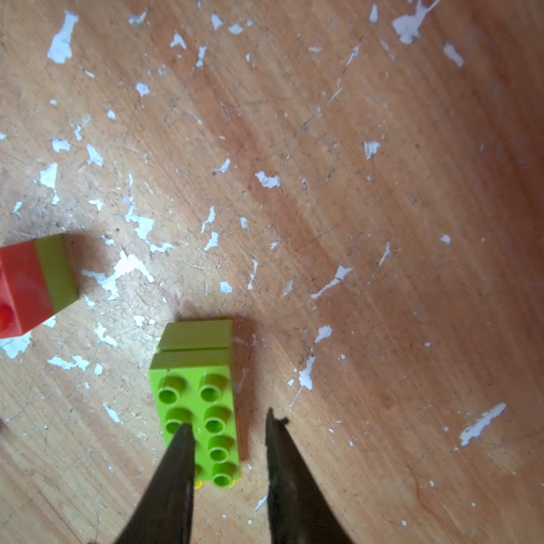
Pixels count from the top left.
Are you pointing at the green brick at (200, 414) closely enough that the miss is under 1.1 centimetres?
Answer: no
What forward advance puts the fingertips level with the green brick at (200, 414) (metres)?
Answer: 0.022 metres
